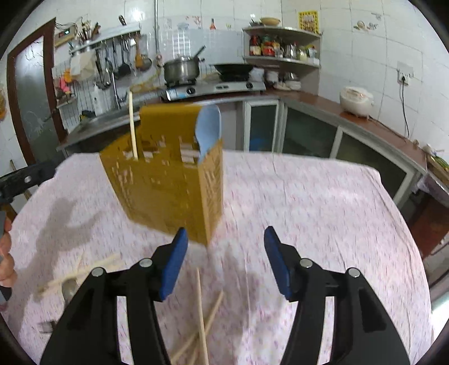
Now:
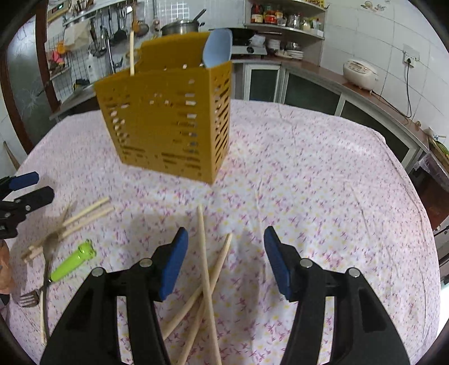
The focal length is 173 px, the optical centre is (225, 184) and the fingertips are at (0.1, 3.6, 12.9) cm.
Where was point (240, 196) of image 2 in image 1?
[231, 259]
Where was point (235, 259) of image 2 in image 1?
[225, 311]
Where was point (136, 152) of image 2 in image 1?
[141, 215]
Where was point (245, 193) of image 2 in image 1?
[236, 256]
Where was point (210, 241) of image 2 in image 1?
[205, 295]
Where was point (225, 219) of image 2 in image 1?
[218, 279]
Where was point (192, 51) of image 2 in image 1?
[186, 126]
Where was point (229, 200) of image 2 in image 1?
[222, 262]
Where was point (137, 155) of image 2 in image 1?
[142, 217]
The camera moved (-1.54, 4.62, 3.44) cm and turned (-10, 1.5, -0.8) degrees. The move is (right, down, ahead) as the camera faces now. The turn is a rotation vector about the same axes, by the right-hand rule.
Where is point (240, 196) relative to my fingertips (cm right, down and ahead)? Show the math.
Match in image 1: (231, 259)
Lens distortion: too large to triangulate
Estimated depth ~ 19.1 cm
Right of the camera = (x - centre x) * depth / focal length = (240 - 225) * 19.1 / 173 = 1.7 cm
Down from the camera = (y - centre y) * depth / focal length = (196 - 184) * 19.1 / 173 = 1.3 cm
Offset = (right, down, depth) - fingertips = (1.7, 1.3, 19.1) - (0.1, 3.6, 12.9) = (1.6, -2.3, 6.2) cm
Between the fingers? no
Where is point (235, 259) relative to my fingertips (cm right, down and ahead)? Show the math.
Match in image 1: (225, 311)
Lens distortion: large, but it has little effect on this depth
Without the rotation = (225, 311) rotated by (10, -1.5, 0.8) degrees = (219, 269)
Parallax in x = 219 - 235 = -16 px
Pixels from centre = 219 - 225 = -6 px
Depth = (focal length * move right - pixels from centre * move ahead) / parallax = (173 * (-1.54) - (-6) * 3.44) / (-16) = (-266.42 - (-20.64)) / (-16) = -245.78 / (-16) = 15.4 cm
Right of the camera ~ 1.0 cm
Down from the camera ~ 7.1 cm
Offset = (right, down, depth) - fingertips = (1.0, 7.1, 15.4) - (0.1, 3.6, 12.9) = (0.9, 3.5, 2.5) cm
Between the fingers? no
